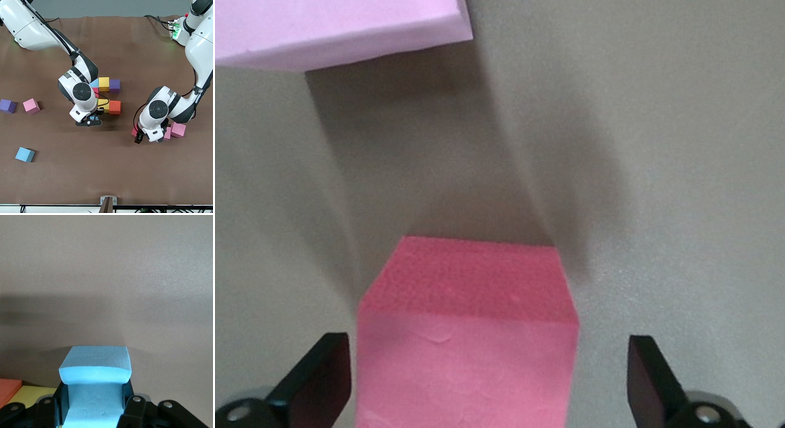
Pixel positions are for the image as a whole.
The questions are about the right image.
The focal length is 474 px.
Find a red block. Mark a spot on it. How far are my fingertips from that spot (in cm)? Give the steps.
Where the fingertips would meet: at (488, 361), depth ≈ 16.4 cm
Red block: at (468, 361), depth ≈ 12.8 cm
Forward = object depth − fingertip depth = 12.8 − 16.4 = -3.6 cm
Right of the fingertips ≈ -0.3 cm
Down from the fingertips ≈ -1.4 cm
Straight-line distance = √(forward² + right² + down²) = √((-3.6)² + (-0.3)² + (-1.4)²) = 3.9 cm
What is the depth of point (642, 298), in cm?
18.9
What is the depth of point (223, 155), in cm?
17.4
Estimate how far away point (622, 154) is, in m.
0.18
